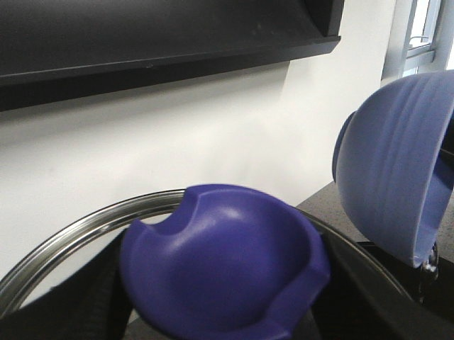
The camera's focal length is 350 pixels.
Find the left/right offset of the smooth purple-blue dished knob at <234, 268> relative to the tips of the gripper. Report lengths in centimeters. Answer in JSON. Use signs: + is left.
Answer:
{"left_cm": -0.2}
